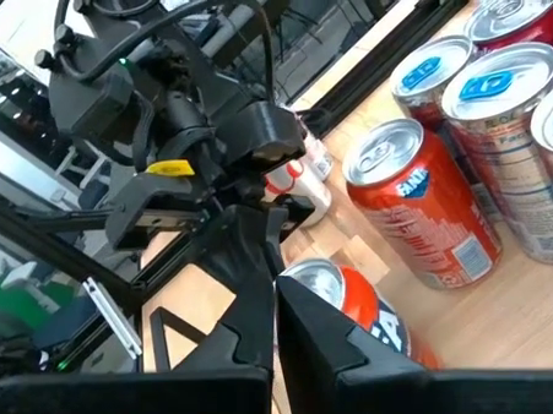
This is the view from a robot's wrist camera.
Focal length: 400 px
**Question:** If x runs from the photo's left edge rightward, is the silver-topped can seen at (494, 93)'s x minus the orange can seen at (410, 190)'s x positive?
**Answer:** Yes

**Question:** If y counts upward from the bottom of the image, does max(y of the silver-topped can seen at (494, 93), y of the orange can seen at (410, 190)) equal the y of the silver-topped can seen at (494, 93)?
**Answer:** Yes

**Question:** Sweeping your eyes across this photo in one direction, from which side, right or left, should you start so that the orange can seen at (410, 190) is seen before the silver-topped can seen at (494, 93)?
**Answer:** Left

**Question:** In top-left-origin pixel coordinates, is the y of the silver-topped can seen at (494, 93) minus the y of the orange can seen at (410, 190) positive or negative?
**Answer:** Negative

